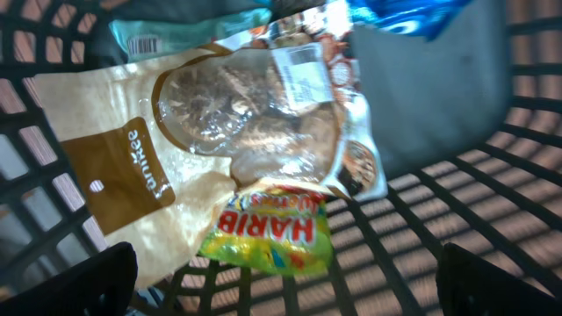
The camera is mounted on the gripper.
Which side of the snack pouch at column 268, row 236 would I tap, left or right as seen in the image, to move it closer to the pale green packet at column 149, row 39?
right

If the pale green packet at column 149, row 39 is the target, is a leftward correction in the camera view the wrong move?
no

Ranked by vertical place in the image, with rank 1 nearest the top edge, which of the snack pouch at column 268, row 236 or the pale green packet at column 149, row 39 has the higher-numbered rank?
the snack pouch

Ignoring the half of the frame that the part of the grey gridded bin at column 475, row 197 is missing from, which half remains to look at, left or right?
right

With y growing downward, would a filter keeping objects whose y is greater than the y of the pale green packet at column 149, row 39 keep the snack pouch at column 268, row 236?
yes

